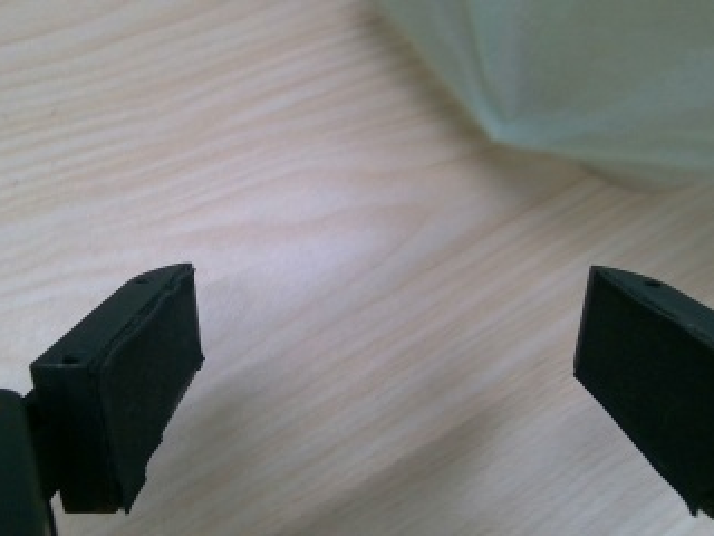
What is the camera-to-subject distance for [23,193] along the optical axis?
0.428 ft

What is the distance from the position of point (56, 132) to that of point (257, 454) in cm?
11.1

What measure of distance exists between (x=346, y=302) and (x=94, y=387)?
0.243ft

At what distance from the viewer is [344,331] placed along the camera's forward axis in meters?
0.12

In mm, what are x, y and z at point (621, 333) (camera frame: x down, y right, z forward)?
(11, 45, 83)

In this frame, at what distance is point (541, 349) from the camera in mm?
129

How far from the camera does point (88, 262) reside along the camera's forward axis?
12.4 cm

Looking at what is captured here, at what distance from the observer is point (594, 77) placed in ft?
0.40

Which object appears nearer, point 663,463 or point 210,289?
point 663,463

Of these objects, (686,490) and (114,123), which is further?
(114,123)

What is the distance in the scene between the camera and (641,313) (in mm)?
79

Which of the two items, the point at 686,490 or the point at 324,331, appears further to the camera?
the point at 324,331

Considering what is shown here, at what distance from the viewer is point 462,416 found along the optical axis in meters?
0.12

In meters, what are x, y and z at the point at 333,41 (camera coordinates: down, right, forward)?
(-0.083, -0.009, 0.177)

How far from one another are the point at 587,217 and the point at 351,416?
9.7 cm

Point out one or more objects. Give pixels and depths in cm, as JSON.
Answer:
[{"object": "bag", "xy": [652, 90], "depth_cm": 11.6}]

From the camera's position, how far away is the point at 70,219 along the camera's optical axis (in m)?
0.13

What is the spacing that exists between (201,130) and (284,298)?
6.2 cm
